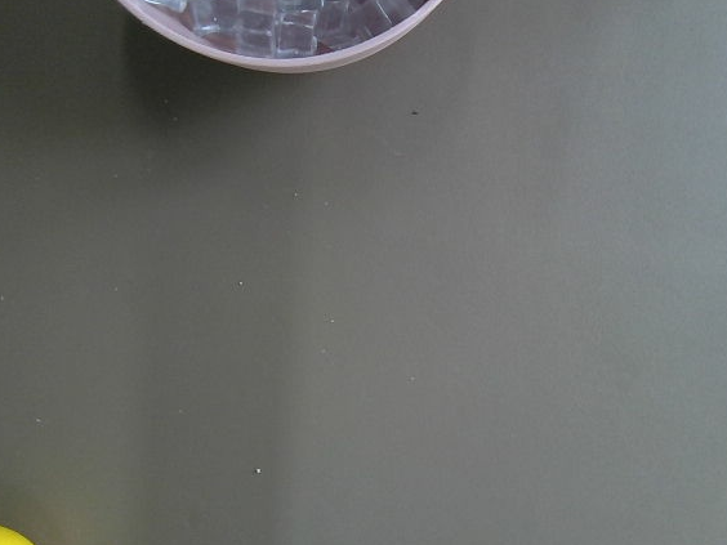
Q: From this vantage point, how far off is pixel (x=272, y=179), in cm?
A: 35.7 cm
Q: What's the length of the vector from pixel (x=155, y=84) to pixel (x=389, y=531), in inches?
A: 12.0 in
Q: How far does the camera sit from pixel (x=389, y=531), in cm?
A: 36.7 cm
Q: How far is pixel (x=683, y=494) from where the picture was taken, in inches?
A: 14.1 in
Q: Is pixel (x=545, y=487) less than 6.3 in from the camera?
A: no
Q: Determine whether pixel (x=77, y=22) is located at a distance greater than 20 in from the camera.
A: no
